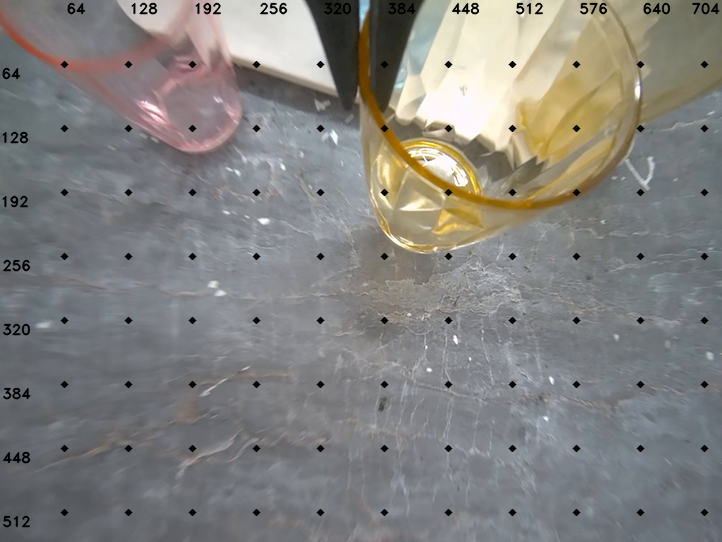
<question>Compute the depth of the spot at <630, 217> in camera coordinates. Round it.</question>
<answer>23 centimetres</answer>
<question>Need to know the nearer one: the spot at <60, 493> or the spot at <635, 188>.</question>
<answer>the spot at <60, 493></answer>
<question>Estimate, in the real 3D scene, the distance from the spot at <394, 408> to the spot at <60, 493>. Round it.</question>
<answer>21 centimetres</answer>
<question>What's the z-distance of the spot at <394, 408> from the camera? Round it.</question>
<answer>20 centimetres</answer>
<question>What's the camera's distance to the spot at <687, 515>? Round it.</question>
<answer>21 centimetres</answer>
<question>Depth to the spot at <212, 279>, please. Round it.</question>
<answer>20 centimetres</answer>
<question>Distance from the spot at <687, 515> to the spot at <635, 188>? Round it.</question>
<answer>22 centimetres</answer>
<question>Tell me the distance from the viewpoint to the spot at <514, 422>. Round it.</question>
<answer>21 centimetres</answer>
